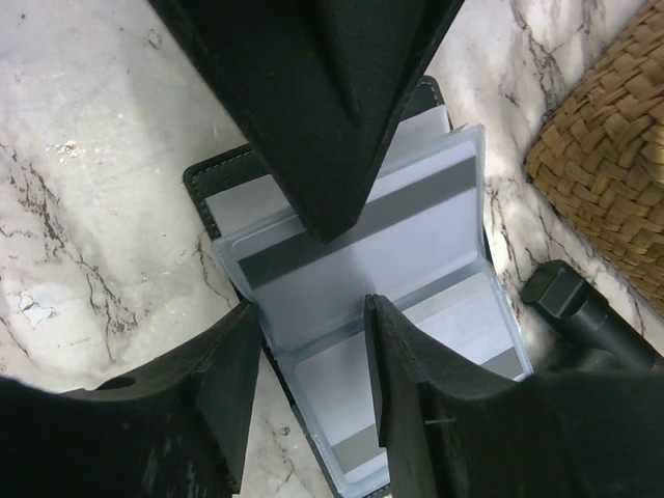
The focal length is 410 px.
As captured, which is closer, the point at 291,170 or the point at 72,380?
the point at 291,170

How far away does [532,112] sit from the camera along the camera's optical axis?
17.6 centimetres

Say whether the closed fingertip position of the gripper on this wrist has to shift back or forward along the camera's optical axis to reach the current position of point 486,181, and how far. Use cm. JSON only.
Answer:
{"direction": "forward", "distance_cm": 2.6}

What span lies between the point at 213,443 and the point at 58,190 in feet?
0.36

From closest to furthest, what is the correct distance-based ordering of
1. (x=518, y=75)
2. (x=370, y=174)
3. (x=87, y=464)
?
(x=87, y=464) → (x=370, y=174) → (x=518, y=75)

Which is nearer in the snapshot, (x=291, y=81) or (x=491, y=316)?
(x=291, y=81)

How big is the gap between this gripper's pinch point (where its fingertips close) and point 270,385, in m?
0.04

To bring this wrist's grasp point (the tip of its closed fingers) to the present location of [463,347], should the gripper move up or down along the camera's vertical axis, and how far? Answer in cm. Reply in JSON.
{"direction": "down", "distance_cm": 1.9}

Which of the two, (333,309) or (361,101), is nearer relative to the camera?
(361,101)

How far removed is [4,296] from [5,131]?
0.185 ft

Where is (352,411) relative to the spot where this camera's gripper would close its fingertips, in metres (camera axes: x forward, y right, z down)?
(0.007, 0.012, 0.042)

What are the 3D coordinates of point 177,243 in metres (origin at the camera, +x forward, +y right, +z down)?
(0.151, -0.058, -0.003)

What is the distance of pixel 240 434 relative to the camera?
0.11 metres

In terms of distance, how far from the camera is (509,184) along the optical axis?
178mm

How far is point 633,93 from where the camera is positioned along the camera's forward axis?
0.13m

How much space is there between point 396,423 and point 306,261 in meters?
0.06

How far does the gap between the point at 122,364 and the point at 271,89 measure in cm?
12.4

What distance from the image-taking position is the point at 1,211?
13.7cm

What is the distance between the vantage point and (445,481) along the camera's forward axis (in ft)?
0.20

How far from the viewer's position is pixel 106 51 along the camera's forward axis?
138mm

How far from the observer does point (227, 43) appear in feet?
0.23

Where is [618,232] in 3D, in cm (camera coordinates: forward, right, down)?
(15.8, 11.1, -0.7)

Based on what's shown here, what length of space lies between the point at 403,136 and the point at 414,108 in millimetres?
12

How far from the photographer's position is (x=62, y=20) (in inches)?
5.28

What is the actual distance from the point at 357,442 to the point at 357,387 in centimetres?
2.3

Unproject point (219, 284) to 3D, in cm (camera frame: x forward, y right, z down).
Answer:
(15.6, -4.4, 1.3)

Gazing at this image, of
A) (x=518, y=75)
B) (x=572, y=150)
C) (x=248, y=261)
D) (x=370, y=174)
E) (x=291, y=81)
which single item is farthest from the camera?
(x=518, y=75)
